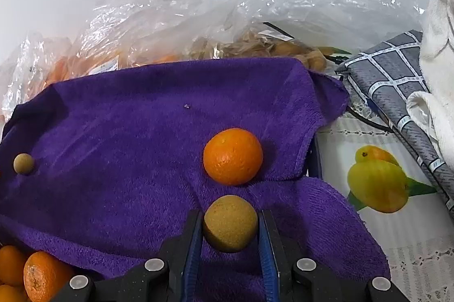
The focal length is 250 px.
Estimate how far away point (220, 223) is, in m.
0.11
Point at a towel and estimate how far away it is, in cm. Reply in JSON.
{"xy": [115, 144], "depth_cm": 21.7}
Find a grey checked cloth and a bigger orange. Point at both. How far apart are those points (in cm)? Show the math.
Grey checked cloth: pixel (390, 82), depth ≈ 18.3 cm
Bigger orange: pixel (232, 157), depth ≈ 15.3 cm
Difference across the image ≈ 15.6 cm
Depth difference = 18.3 − 15.3 = 3.0 cm
Straight-line distance = √(difference across the image² + depth difference²) = √(15.6² + 3.0²) = 15.9 cm
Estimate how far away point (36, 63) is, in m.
0.28
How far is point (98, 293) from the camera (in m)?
0.06
